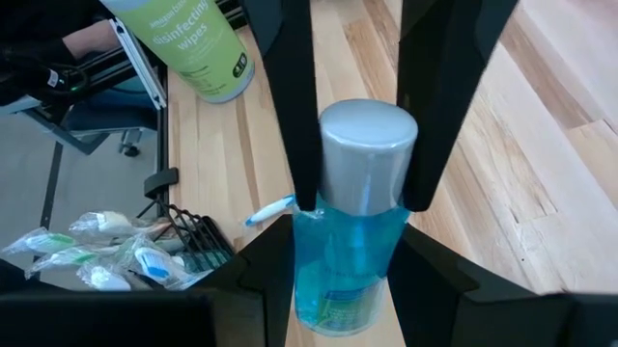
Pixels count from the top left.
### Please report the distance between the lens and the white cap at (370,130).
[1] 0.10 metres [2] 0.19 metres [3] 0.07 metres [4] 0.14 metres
3

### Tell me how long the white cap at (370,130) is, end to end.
0.03 metres

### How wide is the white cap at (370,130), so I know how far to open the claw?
0.02 metres

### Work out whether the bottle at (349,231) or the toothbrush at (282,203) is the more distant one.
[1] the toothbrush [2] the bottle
1

